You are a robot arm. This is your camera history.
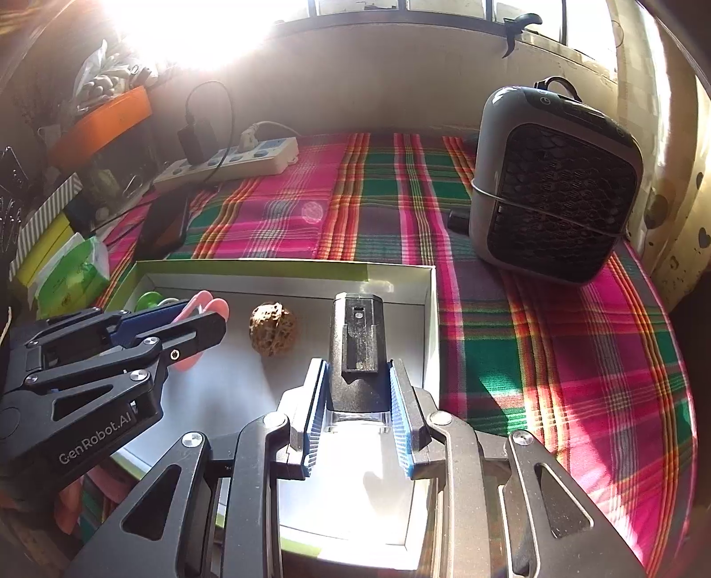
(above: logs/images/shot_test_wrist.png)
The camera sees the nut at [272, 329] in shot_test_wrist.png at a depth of 5.7 inches.
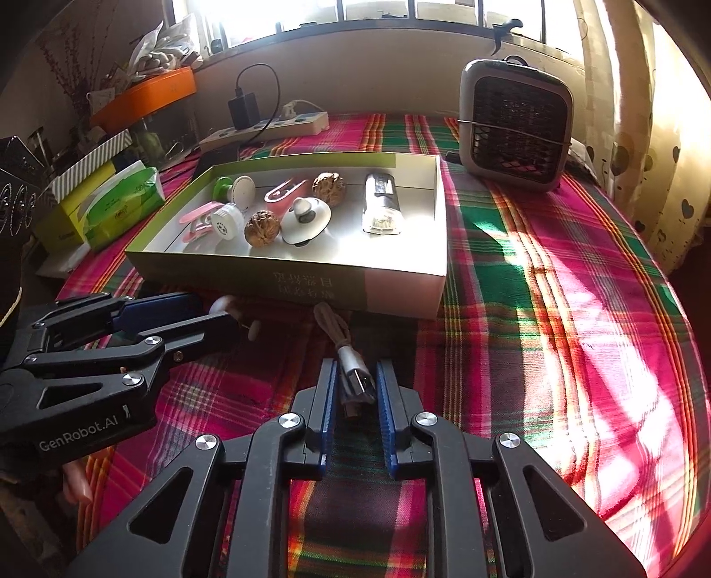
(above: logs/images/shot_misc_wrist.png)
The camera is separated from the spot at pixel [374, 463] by 4.1 inches.
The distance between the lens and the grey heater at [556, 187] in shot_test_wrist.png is 4.6 inches.
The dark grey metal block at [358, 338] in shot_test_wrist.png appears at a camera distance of 4.6 inches.
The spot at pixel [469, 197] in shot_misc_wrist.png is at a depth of 8.9 inches.
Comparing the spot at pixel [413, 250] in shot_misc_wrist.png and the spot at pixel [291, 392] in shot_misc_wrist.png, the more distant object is the spot at pixel [413, 250] in shot_misc_wrist.png.
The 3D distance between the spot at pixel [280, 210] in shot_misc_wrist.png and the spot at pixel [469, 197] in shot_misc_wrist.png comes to 6.7 inches.
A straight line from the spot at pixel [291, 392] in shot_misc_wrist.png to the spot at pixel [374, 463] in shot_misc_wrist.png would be 2.1 inches long.
